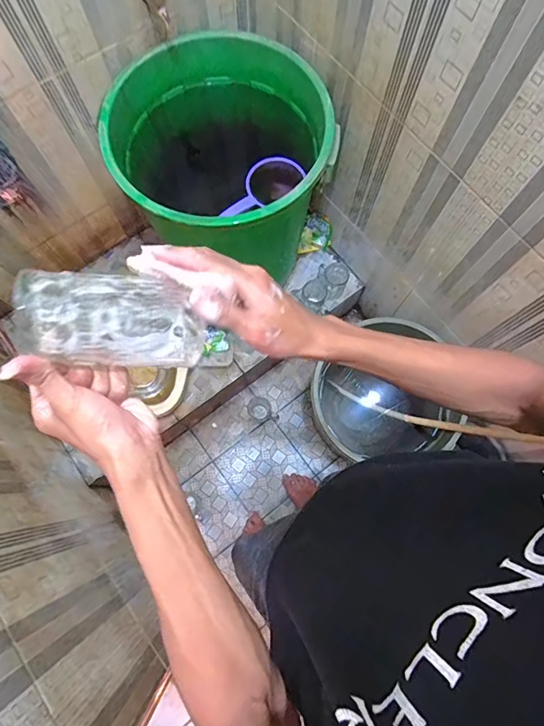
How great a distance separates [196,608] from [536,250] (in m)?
0.82

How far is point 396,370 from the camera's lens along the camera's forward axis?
15.41 inches

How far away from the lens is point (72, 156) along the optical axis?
1069 mm

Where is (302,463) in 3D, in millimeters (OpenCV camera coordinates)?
(105, 345, 1457)

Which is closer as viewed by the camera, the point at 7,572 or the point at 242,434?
the point at 7,572

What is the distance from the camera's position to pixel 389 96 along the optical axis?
2.776ft

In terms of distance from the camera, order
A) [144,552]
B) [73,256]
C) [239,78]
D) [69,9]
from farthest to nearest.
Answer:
1. [73,256]
2. [239,78]
3. [69,9]
4. [144,552]

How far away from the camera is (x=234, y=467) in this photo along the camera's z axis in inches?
56.68

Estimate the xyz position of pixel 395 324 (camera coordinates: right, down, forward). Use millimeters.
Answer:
(338, -105, 1161)

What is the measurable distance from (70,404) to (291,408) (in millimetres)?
1187

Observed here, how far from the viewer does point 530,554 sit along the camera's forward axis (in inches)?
8.81

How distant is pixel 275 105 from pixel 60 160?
55.3cm

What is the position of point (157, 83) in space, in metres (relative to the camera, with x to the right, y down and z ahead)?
(-0.266, -0.650, 0.989)

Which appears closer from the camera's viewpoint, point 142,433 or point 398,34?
point 142,433

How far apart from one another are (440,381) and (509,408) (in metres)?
0.07

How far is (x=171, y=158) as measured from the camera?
4.010 feet

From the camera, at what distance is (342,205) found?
1231 mm

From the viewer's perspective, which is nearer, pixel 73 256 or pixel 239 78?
pixel 239 78

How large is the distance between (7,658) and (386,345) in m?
0.67

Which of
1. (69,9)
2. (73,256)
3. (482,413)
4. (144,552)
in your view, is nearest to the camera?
(144,552)

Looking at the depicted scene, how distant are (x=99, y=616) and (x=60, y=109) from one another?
3.546 feet

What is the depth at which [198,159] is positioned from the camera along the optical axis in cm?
129.1

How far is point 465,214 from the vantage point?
0.87 metres
